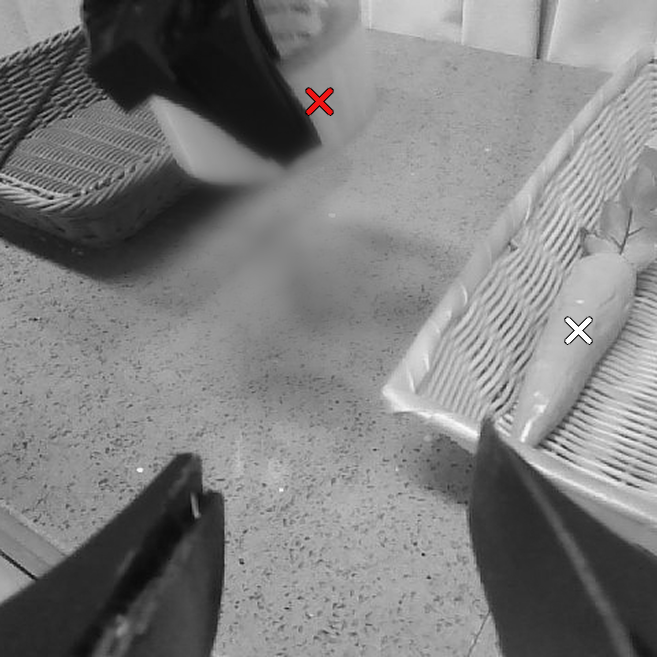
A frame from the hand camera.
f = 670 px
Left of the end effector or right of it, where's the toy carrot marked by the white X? right
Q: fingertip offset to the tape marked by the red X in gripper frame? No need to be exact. left: 1 cm, up: 5 cm, forward: 21 cm
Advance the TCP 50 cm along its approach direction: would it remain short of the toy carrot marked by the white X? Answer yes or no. no
